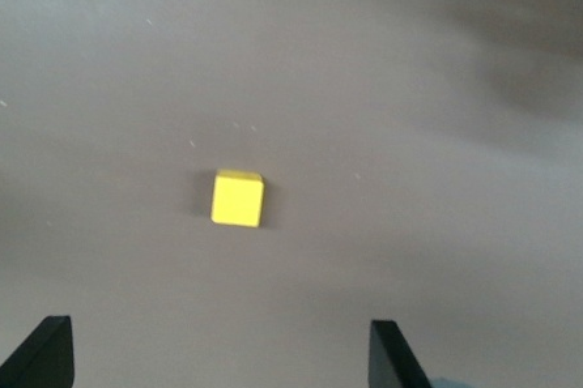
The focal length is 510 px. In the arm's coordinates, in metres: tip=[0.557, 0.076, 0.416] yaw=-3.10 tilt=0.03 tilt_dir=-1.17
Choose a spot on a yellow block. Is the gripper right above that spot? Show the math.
Yellow block: at (237, 195)
Where the gripper would land: (250, 167)
Offset right in the picture ≈ -0.013 m
Offset up in the picture ≈ -0.023 m
Picture right, in the arm's axes = (cos(yaw), sin(yaw)) = (cos(-3.10), sin(-3.10)) = (-0.999, -0.042)
Picture up, in the arm's axes = (-sin(yaw), cos(yaw)) = (0.042, -0.999)
Move = offset right * picture right + offset up * picture up = -0.013 * (-0.999, -0.042) + (-0.023) * (0.042, -0.999) = (0.012, 0.024) m
Target = tip + move = (0.557, 0.076) + (0.012, 0.024) = (0.569, 0.100) m
Length of the move = sqrt(0.012^2 + 0.024^2) = 0.027 m
Lined up (within 0.02 m)? 0.027 >= 0.02, so no
